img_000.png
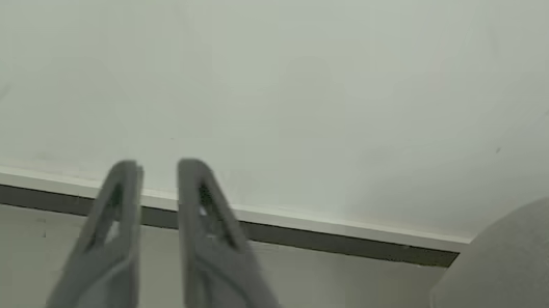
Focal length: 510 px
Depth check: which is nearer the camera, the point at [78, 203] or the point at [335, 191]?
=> point at [78, 203]
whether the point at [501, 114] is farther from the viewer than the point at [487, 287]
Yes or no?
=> yes
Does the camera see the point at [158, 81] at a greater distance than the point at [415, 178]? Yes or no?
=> no
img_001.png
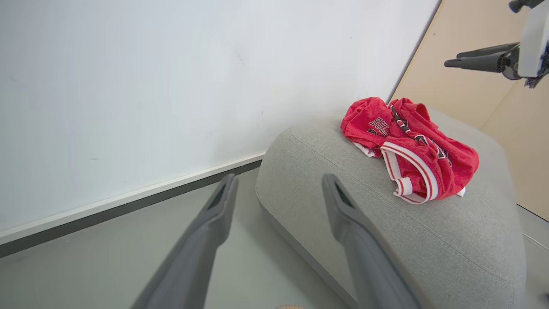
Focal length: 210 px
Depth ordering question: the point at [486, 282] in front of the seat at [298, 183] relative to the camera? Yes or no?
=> yes
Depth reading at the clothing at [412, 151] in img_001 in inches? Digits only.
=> 14.5
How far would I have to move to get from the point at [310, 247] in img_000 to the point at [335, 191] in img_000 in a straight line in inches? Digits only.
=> 4.7
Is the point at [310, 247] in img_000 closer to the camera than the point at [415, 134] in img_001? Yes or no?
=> no
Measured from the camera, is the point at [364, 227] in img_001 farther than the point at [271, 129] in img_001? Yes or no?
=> no
